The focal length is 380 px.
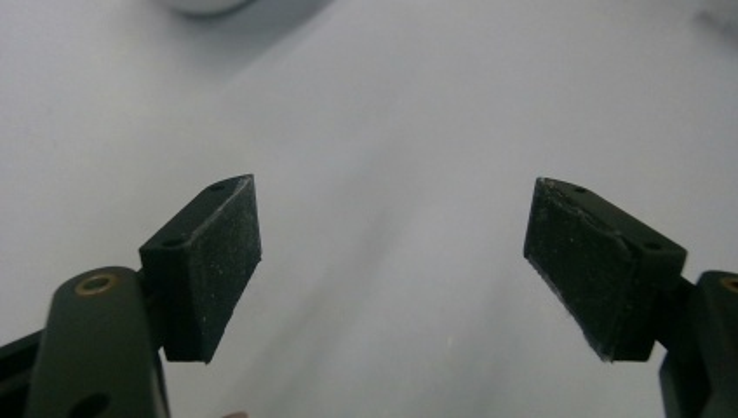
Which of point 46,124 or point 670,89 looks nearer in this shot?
point 46,124

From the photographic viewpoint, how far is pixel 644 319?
0.240 ft

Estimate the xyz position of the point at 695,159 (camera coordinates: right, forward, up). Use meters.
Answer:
(0.189, 0.217, 0.029)

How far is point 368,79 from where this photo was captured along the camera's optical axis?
216mm

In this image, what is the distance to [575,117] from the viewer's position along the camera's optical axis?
219 mm

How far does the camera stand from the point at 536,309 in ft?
0.58

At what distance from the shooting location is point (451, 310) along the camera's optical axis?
0.17 meters

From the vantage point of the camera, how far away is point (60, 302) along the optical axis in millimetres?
65

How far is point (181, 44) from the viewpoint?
21.3 centimetres

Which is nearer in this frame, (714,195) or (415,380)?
(415,380)

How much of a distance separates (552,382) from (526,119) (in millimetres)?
137

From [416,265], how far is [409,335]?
0.03 meters

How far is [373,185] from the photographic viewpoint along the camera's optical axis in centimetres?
19.1

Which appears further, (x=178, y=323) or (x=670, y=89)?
(x=670, y=89)

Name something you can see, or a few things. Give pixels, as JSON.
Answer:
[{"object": "case", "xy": [204, 6]}]

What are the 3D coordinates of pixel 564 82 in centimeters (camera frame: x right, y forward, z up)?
(11.9, 22.8, 7.7)

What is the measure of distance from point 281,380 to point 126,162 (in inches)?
5.03

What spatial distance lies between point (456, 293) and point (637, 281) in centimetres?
10.8
